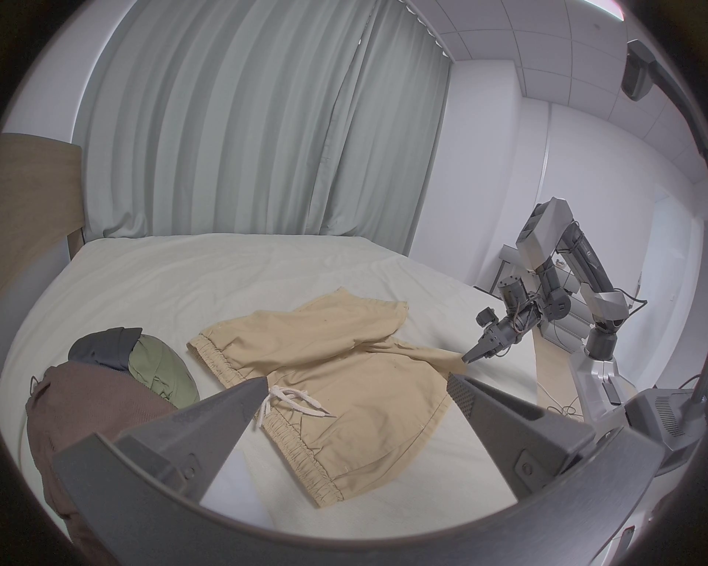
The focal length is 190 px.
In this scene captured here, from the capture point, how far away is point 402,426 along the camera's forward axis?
23.6 cm

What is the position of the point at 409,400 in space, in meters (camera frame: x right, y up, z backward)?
(0.095, -0.198, -0.286)

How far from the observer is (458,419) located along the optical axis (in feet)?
0.87

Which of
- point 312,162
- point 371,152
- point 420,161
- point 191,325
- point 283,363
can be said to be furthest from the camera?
point 420,161

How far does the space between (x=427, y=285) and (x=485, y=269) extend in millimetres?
1934

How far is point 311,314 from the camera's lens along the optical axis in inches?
15.35

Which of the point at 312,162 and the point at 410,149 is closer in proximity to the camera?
the point at 312,162

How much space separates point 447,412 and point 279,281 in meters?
0.56

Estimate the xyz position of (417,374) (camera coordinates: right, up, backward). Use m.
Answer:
(0.123, -0.176, -0.339)

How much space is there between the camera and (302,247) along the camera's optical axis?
101.6 centimetres

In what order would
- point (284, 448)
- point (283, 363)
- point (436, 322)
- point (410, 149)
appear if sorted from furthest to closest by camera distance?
point (410, 149), point (436, 322), point (283, 363), point (284, 448)

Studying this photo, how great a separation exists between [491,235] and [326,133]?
2.16 m

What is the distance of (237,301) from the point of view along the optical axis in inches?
17.00

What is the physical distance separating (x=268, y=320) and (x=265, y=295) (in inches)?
6.85

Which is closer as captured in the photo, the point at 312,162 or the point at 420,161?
the point at 312,162

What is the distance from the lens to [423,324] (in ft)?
1.76

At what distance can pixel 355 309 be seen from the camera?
18.91 inches

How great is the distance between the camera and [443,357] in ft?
1.21

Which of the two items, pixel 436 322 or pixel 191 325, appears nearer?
pixel 191 325

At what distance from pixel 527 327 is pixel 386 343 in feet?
0.99

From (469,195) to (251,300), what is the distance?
229.6 centimetres

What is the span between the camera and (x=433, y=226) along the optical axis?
6.825 feet

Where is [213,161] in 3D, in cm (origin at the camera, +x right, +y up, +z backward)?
(-74.6, 64.9, -76.1)
